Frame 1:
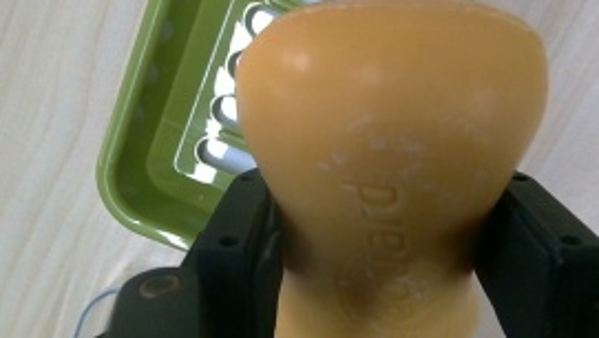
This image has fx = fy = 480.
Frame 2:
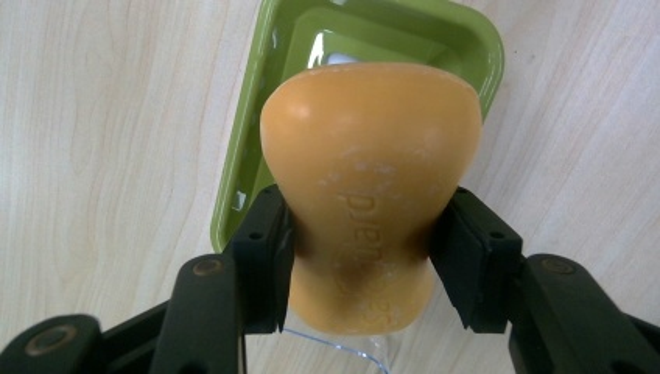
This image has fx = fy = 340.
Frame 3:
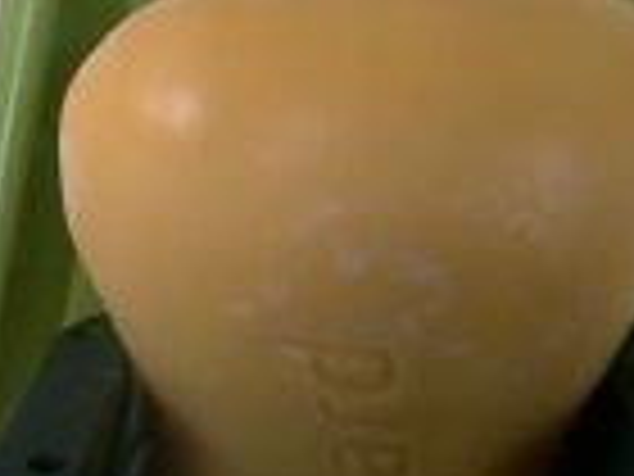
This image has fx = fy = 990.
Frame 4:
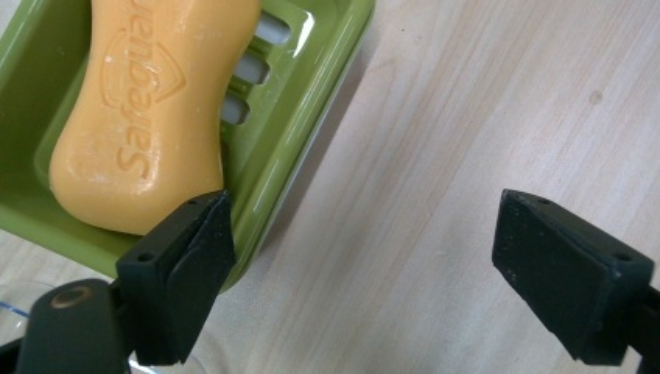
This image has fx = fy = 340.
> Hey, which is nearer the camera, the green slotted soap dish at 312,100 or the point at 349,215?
The green slotted soap dish at 312,100
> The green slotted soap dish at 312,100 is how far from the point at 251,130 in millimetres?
34 mm
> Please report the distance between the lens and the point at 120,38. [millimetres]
92 mm
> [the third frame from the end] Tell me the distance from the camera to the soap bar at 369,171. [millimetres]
70 mm
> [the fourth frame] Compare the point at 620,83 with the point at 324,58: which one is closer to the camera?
The point at 324,58
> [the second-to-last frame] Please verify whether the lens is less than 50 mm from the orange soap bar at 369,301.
No
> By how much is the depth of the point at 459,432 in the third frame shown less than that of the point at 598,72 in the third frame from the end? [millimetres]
74 mm
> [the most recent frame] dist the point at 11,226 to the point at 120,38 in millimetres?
63 mm
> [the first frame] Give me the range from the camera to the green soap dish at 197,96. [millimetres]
178 mm
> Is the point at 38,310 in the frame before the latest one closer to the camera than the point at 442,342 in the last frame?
Yes
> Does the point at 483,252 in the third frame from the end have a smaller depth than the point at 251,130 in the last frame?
Yes
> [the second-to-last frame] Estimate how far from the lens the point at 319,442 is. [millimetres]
77 mm
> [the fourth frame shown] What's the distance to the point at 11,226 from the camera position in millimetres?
97 mm
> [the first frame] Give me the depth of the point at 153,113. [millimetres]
168 mm
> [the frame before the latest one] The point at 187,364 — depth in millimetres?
77 mm
